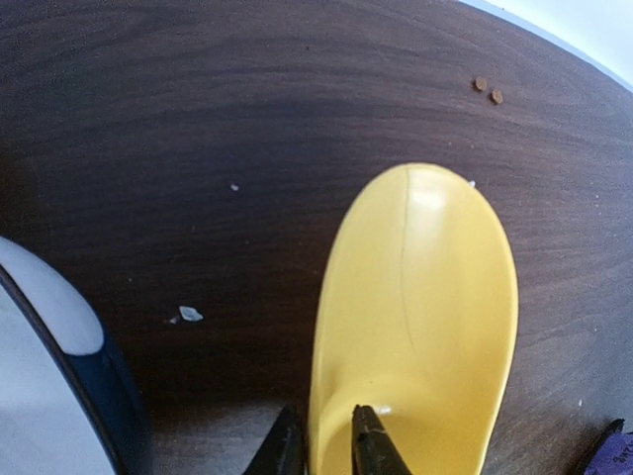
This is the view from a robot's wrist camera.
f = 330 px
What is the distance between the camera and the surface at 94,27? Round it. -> Along the camera's viewing axis, the surface at 94,27 is 10 centimetres out.
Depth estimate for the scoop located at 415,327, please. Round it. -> From the look of it, the scoop located at 415,327 is 10 centimetres from the camera.
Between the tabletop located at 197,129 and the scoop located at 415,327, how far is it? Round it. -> The scoop located at 415,327 and the tabletop located at 197,129 sit about 10 centimetres from each other.
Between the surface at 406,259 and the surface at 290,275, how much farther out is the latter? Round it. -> Seen from the camera, the surface at 290,275 lies further off than the surface at 406,259 by about 3 centimetres.
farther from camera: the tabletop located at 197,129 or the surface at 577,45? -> Checking the tabletop located at 197,129 against the surface at 577,45, the farther from the camera turns out to be the surface at 577,45.
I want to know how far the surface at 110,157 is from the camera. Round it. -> From where the picture was taken, the surface at 110,157 is about 10 centimetres away.
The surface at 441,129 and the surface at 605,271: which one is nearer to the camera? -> Weighing the surface at 441,129 against the surface at 605,271 for camera distance, the nearer is the surface at 441,129.
